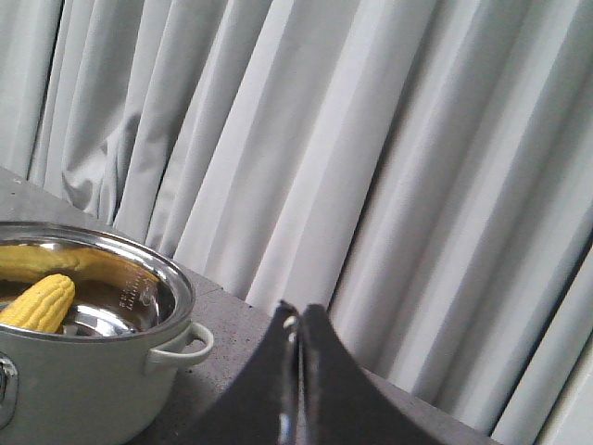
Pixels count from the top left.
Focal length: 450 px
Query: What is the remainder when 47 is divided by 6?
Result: The remainder is 5.
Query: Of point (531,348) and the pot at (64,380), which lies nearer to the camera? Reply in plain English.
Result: Of the two, point (531,348) and the pot at (64,380), the one nearest the camera is the pot at (64,380).
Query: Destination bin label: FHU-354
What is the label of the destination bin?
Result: FHU-354
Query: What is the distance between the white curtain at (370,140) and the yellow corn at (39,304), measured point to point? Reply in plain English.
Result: The distance separating the white curtain at (370,140) and the yellow corn at (39,304) is roughly 511 millimeters.
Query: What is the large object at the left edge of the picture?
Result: It is a metal pot with a side handle.
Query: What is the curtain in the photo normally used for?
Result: Blocking light and giving privacy
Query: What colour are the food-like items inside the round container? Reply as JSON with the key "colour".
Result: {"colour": "yellow"}
